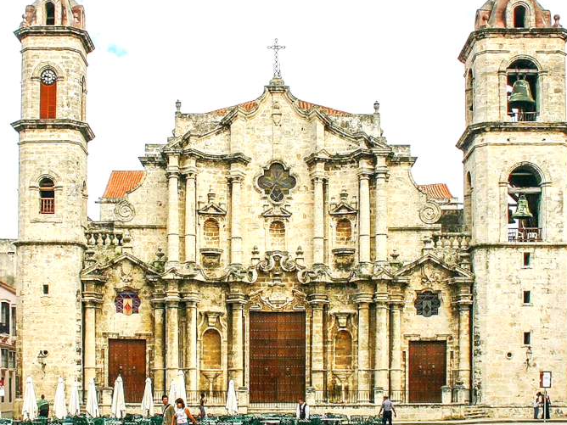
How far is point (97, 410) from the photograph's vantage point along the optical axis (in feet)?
132

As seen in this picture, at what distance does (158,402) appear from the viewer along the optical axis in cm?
4568

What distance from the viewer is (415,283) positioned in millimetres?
47182

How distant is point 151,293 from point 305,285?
6301mm

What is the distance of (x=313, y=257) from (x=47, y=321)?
36.4ft

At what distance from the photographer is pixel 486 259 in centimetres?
4572

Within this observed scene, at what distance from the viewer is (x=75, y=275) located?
151 ft

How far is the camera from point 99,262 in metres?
46.8

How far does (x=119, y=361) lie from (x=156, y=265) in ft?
13.7

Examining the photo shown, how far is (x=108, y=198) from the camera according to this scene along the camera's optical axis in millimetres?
56289

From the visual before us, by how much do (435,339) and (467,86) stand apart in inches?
425

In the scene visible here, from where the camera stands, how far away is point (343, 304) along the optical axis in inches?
1866

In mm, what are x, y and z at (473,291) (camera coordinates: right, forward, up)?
(7518, 46346, -3130)

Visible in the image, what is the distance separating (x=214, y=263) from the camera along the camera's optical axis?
4774 cm

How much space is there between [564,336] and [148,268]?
1661 centimetres

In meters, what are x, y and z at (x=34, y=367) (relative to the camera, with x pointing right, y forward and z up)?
(-9.69, 44.73, -6.05)

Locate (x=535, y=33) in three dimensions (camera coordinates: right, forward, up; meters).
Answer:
(10.00, 46.44, 7.13)

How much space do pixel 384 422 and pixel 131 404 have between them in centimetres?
1367
